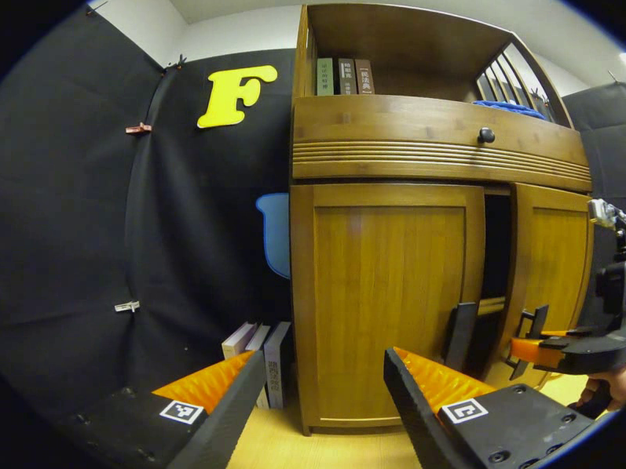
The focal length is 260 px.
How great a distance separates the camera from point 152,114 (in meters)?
0.74

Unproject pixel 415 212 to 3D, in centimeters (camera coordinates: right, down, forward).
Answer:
(13.8, -3.3, 31.9)

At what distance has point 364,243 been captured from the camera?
1.089 ft

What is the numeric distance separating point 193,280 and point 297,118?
715 millimetres

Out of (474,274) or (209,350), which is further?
(209,350)

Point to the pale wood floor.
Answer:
[325,458]

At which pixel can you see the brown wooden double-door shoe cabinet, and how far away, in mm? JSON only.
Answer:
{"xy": [435, 160], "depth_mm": 304}

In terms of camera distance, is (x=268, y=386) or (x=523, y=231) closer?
(x=523, y=231)

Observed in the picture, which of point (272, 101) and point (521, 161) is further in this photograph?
point (272, 101)

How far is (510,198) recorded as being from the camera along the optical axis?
293 mm

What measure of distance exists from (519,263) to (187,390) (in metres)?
0.40

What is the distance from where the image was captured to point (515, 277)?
0.27m

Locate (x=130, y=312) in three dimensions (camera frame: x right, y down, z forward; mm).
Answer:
(-675, 324, 704)

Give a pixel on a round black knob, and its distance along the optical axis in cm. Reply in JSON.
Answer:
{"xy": [486, 135], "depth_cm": 26.8}

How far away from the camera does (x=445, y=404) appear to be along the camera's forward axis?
0.229ft

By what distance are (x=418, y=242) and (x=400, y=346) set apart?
0.18 metres

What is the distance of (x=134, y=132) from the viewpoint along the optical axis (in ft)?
2.25

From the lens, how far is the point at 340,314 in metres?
0.34

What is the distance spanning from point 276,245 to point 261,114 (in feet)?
1.68

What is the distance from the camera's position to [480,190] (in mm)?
300
